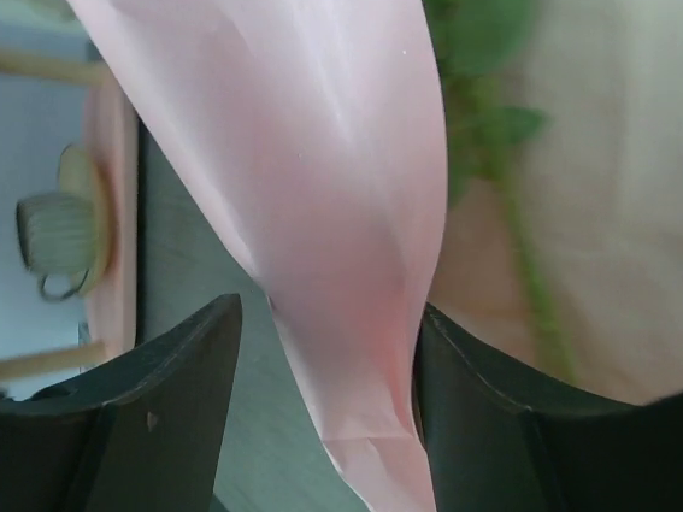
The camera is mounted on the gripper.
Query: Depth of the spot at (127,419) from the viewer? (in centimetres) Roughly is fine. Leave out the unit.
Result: 7
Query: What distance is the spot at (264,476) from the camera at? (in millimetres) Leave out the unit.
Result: 396
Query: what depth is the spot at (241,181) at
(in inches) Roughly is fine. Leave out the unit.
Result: 5
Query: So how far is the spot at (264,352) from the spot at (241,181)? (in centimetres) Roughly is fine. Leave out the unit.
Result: 27
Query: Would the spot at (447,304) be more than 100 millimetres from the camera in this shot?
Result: Yes.
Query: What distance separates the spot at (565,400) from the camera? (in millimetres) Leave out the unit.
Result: 69
